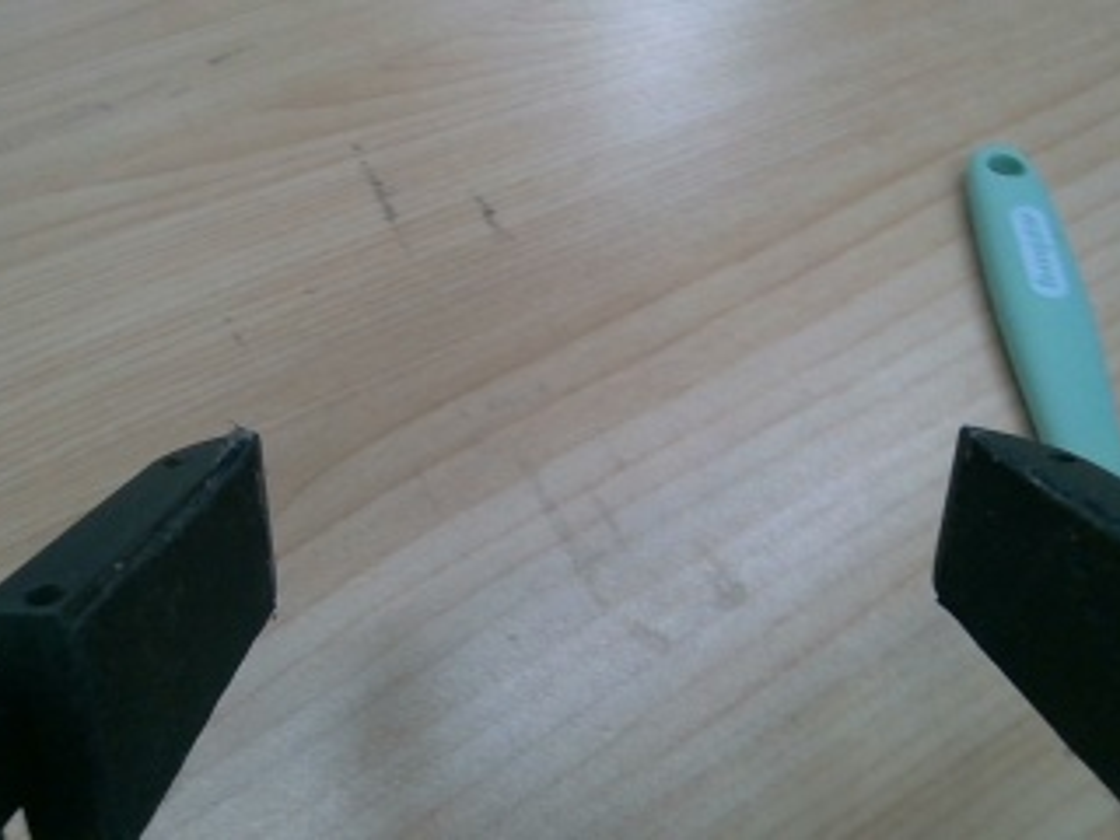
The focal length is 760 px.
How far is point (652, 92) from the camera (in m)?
0.197
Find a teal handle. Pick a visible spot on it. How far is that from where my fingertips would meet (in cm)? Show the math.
Where the fingertips would meet: pixel (590, 471), depth ≈ 11.4 cm
Teal handle: pixel (1034, 278), depth ≈ 15.5 cm
Ahead = object depth - fingertip depth = 15.5 - 11.4 = 4.1 cm
Right of the fingertips ≈ 9.5 cm
Down from the fingertips ≈ -3.7 cm
Distance = √(ahead² + right² + down²) = √(4.1² + 9.5² + (-3.7)²) = 11.0 cm
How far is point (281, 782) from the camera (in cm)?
12.2
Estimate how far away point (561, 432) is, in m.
0.150
